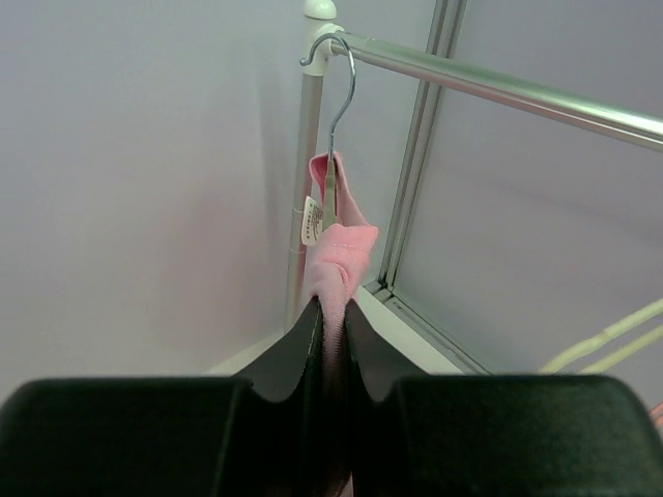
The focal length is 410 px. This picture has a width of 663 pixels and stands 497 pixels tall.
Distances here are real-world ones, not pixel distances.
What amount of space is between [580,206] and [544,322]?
0.20 meters

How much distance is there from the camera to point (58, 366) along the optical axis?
0.47m

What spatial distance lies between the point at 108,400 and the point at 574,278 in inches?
25.83

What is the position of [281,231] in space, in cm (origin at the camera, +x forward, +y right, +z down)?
(60.4, -8.1, -3.2)

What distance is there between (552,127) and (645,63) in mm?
113

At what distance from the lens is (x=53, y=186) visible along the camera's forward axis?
364 millimetres

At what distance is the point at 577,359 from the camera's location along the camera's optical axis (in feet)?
2.04

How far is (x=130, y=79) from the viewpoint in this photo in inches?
14.11

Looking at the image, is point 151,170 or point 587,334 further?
point 587,334

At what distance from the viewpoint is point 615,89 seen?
458 millimetres

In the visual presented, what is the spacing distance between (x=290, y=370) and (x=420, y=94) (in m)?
0.63

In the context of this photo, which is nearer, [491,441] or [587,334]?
[491,441]

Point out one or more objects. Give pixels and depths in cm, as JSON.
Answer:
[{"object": "t-shirt", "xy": [340, 254], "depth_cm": 15.1}]

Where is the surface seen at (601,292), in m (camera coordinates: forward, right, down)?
(0.557, 0.369, 0.055)

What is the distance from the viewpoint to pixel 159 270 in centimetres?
49.4

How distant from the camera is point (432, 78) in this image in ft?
1.04

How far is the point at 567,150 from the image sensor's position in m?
0.52

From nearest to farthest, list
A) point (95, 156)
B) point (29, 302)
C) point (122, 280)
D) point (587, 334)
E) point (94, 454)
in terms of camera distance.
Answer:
point (94, 454) < point (95, 156) < point (29, 302) < point (122, 280) < point (587, 334)
